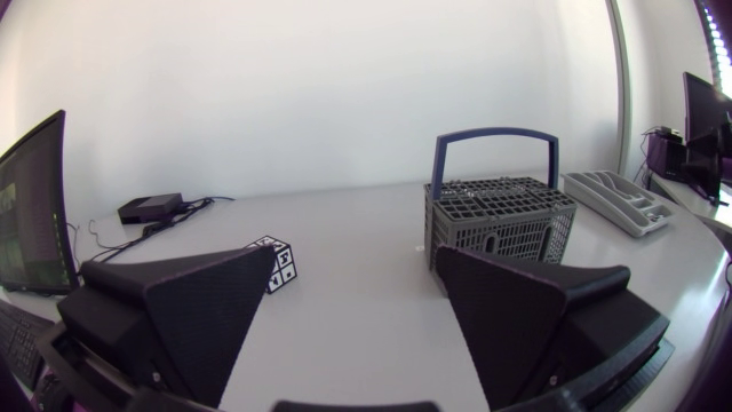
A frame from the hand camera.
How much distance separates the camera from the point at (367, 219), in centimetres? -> It's 59.0 centimetres away.
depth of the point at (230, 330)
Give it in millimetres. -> Maybe 66 millimetres.
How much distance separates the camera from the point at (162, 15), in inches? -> Close to 23.0 inches.
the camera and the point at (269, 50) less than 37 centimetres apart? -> no
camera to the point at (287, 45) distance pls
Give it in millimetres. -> Maybe 677 millimetres.
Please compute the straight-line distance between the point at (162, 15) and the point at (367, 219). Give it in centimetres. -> Estimated: 100.1 centimetres.
